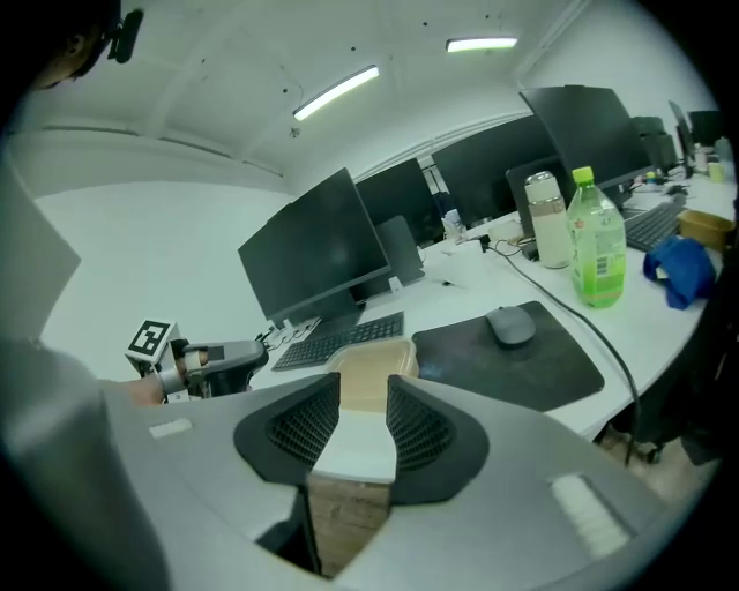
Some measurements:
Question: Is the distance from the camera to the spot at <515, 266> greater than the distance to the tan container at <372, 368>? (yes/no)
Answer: yes

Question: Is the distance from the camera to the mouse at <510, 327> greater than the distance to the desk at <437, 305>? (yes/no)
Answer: no

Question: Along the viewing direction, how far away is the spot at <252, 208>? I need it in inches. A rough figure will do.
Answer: 81 inches

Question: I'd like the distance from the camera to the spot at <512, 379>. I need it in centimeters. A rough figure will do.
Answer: 16 centimeters

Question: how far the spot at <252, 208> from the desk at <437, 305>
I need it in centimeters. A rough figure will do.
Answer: 275 centimeters

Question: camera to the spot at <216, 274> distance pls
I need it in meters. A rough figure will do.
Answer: 1.41 meters

